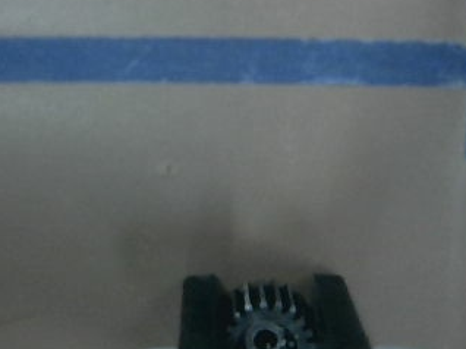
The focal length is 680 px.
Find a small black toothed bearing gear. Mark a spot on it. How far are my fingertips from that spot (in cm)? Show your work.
Where the fingertips would meet: pixel (263, 318), depth ~ 16.0 cm
Small black toothed bearing gear: pixel (270, 332), depth ~ 13.5 cm
Ahead = object depth - fingertip depth = 13.5 - 16.0 = -2.5 cm
Right of the fingertips ~ -0.1 cm
Down from the fingertips ~ -0.6 cm
Total distance = sqrt(ahead**2 + right**2 + down**2) = sqrt((-2.5)**2 + (-0.1)**2 + (-0.6)**2) = 2.6 cm
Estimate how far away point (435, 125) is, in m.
0.149
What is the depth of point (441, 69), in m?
0.147
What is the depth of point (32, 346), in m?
0.158
